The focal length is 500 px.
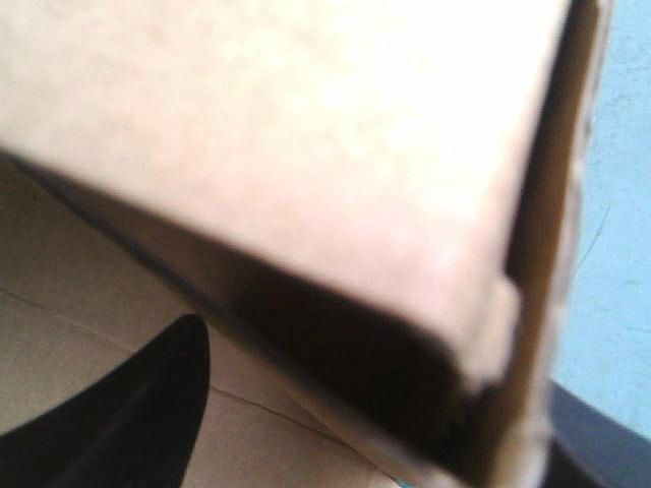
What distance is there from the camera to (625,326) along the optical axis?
21.6 cm

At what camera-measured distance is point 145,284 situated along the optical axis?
0.236 meters

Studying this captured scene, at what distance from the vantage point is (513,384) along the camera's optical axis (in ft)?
0.294

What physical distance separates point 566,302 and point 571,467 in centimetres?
17.2

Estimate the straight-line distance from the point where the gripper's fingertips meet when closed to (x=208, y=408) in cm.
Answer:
11.0

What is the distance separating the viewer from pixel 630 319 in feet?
0.711

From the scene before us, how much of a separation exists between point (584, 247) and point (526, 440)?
17.6 cm

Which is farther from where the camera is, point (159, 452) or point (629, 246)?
point (629, 246)

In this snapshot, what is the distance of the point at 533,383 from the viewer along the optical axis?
0.298ft

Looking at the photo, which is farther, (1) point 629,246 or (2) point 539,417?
(1) point 629,246

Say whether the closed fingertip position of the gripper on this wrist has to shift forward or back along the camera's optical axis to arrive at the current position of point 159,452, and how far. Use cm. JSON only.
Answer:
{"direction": "back", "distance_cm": 3.1}

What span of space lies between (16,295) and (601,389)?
26.0 centimetres

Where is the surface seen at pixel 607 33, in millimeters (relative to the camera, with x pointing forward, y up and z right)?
(284, 105, 159)

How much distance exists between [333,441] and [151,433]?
13.0 centimetres

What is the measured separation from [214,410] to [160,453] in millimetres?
124

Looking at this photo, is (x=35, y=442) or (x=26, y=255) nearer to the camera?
(x=35, y=442)

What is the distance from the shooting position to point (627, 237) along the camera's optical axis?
0.233m

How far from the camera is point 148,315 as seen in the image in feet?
0.752

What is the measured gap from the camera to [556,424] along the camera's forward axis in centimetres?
7.7

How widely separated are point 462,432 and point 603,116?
21.3 cm

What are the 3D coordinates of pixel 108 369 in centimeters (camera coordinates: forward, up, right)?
(21.9, -6.5, -9.3)

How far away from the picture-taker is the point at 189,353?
0.105m

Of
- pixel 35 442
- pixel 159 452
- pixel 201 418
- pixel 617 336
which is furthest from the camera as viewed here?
pixel 617 336

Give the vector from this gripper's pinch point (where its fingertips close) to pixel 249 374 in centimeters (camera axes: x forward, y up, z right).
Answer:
(9.2, -3.3, -3.3)

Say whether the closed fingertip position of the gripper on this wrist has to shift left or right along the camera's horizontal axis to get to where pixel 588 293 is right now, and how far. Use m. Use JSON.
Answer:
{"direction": "right", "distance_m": 0.115}

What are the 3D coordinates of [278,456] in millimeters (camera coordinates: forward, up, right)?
(200, -94, -18)

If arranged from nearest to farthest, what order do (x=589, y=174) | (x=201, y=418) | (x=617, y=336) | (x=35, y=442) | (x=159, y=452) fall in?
(x=35, y=442)
(x=159, y=452)
(x=201, y=418)
(x=617, y=336)
(x=589, y=174)
